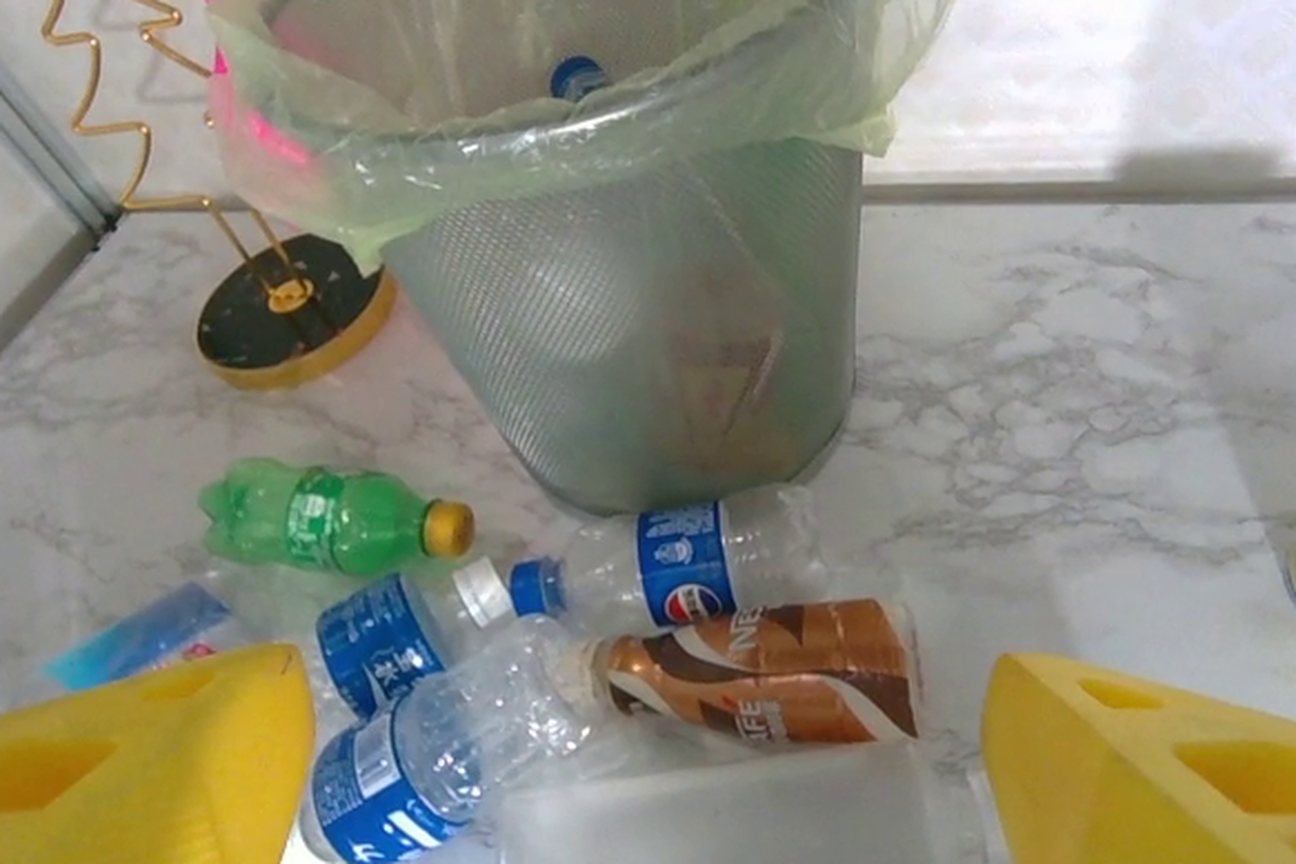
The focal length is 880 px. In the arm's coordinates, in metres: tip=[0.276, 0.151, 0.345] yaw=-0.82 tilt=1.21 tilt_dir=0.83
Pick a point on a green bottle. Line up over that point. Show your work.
Green bottle: pixel (359, 523)
Spot straight below the gripper: below the picture
Offset right in the picture ~ -0.215 m
Offset up in the picture ~ 0.223 m
Picture right, in the arm's axes = (cos(yaw), sin(yaw)) = (cos(-0.82), sin(-0.82)) = (0.682, -0.731)
Picture up, in the arm's axes = (-sin(yaw), cos(yaw)) = (0.731, 0.682)
Move = offset right * picture right + offset up * picture up = -0.215 * (0.682, -0.731) + 0.223 * (0.731, 0.682) = (0.016, 0.309) m
Goal = tip + move = (0.276, 0.151) + (0.016, 0.309) = (0.292, 0.460) m
Distance to move = sqrt(0.016**2 + 0.309**2) = 0.309 m
Lined up already (within 0.02 m)? 0.309 >= 0.02, so no
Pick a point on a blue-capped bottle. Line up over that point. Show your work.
Blue-capped bottle: pixel (650, 571)
Spot straight below the gripper: below the picture
Offset right in the picture ~ -0.057 m
Offset up in the picture ~ 0.176 m
Picture right, in the arm's axes = (cos(yaw), sin(yaw)) = (cos(-0.82), sin(-0.82)) = (0.682, -0.731)
Picture up, in the arm's axes = (-sin(yaw), cos(yaw)) = (0.731, 0.682)
Move = offset right * picture right + offset up * picture up = -0.057 * (0.682, -0.731) + 0.176 * (0.731, 0.682) = (0.090, 0.162) m
Goal = tip + move = (0.276, 0.151) + (0.090, 0.162) = (0.366, 0.313) m
Distance to move = sqrt(0.090**2 + 0.162**2) = 0.185 m
Lined up already (within 0.02 m)? 0.185 >= 0.02, so no
